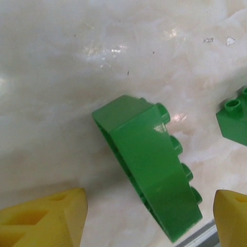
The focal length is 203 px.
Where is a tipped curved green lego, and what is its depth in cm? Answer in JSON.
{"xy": [142, 149], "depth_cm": 7.2}
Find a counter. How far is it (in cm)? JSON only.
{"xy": [65, 77], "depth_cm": 8.4}
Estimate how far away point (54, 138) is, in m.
0.088
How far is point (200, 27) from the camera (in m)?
0.106
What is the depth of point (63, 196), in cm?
8.1
